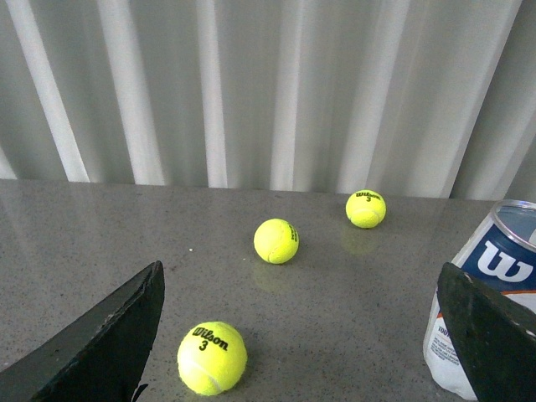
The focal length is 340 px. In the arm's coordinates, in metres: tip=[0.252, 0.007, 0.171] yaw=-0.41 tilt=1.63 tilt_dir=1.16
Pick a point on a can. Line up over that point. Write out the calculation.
Can: at (497, 255)
Spot straight below the gripper: below the image
Error right in the image: about 0.173 m
Error up in the image: about 0.132 m
Image right, in the arm's axes = (cos(yaw), sin(yaw)) = (cos(-0.41), sin(-0.41)) = (0.917, -0.399)
Image up, in the arm's axes = (-sin(yaw), cos(yaw)) = (0.399, 0.917)
Move = error right * image right + error up * image up = 0.173 * (0.917, -0.399) + 0.132 * (0.399, 0.917) = (0.211, 0.052) m
Goal = tip + move = (0.252, 0.007) + (0.211, 0.052) = (0.463, 0.059) m
Distance to move = sqrt(0.211^2 + 0.052^2) = 0.217 m
Lined up to begin with (within 0.02 m)? 0.217 >= 0.02, so no
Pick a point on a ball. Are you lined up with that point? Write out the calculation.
Ball: at (211, 355)
Spot straight below the gripper: below the image
Error right in the image: about -0.054 m
Error up in the image: about 0.130 m
Image right, in the arm's axes = (cos(yaw), sin(yaw)) = (cos(-0.41), sin(-0.41)) = (0.917, -0.399)
Image up, in the arm's axes = (-sin(yaw), cos(yaw)) = (0.399, 0.917)
Move = error right * image right + error up * image up = -0.054 * (0.917, -0.399) + 0.130 * (0.399, 0.917) = (0.002, 0.141) m
Goal = tip + move = (0.252, 0.007) + (0.002, 0.141) = (0.254, 0.148) m
Distance to move = sqrt(0.002^2 + 0.141^2) = 0.141 m
Lined up (within 0.02 m)? 0.141 >= 0.02, so no
